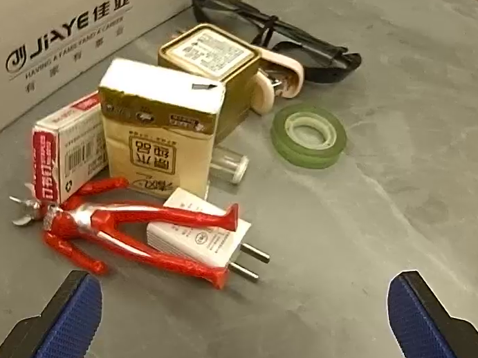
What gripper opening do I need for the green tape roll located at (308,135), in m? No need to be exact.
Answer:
0.05 m
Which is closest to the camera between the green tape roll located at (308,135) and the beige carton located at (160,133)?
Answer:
the beige carton
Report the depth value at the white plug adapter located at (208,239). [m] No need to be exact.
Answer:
0.20 m
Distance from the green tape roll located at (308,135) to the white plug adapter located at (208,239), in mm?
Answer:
117 mm
